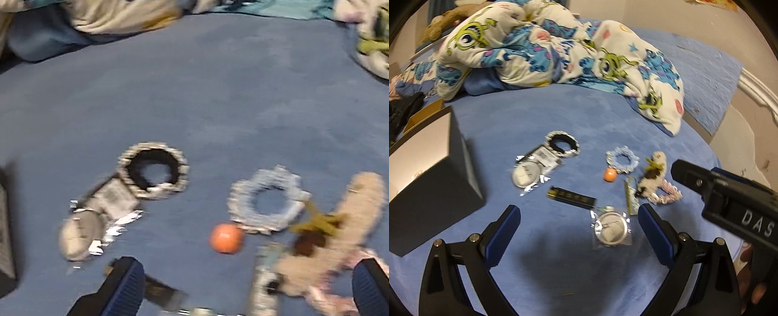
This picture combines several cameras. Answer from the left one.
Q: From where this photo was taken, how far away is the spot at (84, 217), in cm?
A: 33.2 cm.
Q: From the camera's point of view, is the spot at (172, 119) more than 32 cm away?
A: Yes.
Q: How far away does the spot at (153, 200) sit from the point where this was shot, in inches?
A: 13.3 in.
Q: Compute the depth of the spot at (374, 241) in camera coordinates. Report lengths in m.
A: 0.236 m.
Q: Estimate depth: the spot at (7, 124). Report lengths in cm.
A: 56.4 cm.
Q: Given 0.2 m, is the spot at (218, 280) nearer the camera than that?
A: No.
